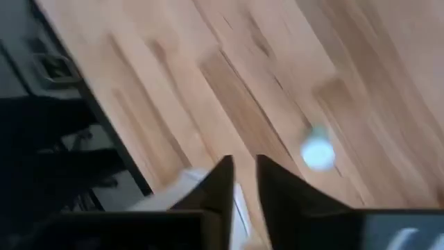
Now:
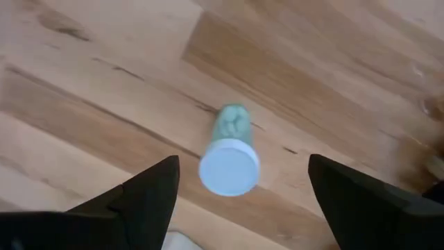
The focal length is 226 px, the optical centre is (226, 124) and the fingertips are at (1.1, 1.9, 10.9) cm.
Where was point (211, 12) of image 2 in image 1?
[342, 79]
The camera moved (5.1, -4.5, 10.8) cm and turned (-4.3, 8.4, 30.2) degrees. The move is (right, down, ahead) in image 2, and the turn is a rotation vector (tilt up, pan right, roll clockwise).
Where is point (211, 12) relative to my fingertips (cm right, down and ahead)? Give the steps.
Same point in image 1: (342, 79)
Lens distortion: small
Corrected for the turn = (342, 79) rotated by (4.3, -8.4, -30.2) degrees = (266, 22)
Disparity in x = 266 - 211 = 55 px
Pixels from centre = 266 - 226 = 40 px
Depth = (focal length * move right - pixels from centre * move ahead) / disparity = (226 * 5.1 - 40 * 10.8) / 55 = (1152.6 - 432) / 55 = 720.6 / 55 = 13.1 cm
Right of the camera = (x - centre x) * depth / focal length = (211 - 226) * 13.1 / 226 = -0.9 cm
Down from the camera = (y - centre y) * depth / focal length = (12 - 124) * 13.1 / 226 = -6.5 cm
Offset = (right, down, depth) - fingertips = (-0.9, -6.5, 13.1) - (1.1, 1.9, 10.9) = (-2.0, -8.4, 2.2) cm
Between the fingers? no
